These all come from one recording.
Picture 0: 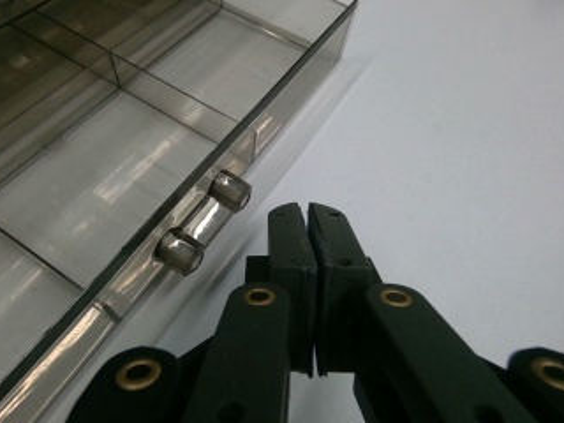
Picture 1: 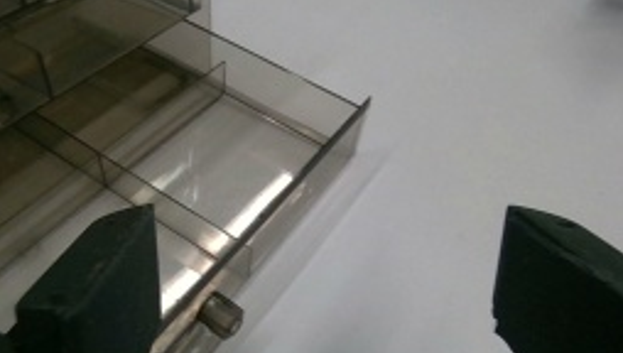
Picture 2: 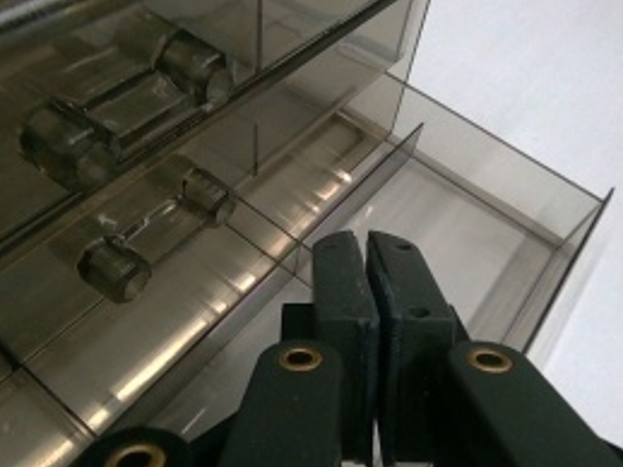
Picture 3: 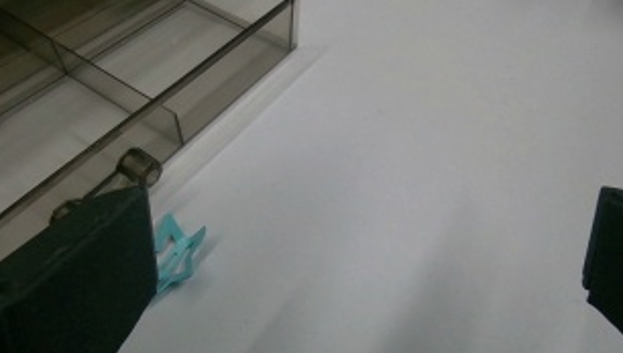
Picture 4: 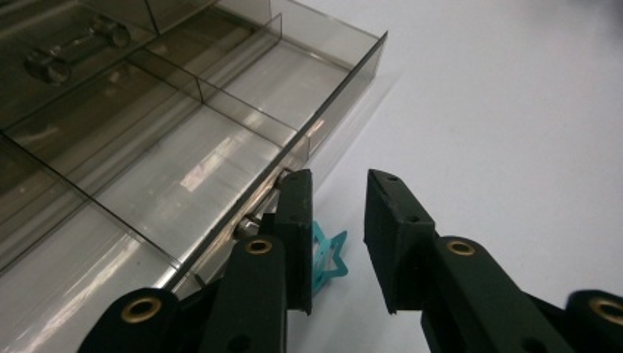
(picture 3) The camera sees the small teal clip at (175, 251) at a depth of 14.8 cm.
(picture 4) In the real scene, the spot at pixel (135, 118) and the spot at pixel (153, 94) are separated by 1.8 cm, point to point.
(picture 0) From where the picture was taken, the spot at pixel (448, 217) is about 14.5 cm away.
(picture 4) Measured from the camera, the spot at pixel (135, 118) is 16.4 cm away.
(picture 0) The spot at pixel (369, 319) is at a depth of 6.8 cm.
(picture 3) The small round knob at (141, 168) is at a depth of 14.5 cm.
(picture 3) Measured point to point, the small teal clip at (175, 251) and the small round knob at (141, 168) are 2.9 cm apart.
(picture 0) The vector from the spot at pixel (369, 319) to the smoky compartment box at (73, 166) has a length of 12.1 cm.
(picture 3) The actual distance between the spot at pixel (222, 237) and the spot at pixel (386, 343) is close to 6.4 cm.
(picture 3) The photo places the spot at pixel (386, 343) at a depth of 13.5 cm.
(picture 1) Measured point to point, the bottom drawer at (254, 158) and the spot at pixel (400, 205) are 6.2 cm apart.
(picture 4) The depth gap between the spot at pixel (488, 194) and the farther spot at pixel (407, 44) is 6.3 cm.
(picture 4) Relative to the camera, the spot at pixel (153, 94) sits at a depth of 17.3 cm.
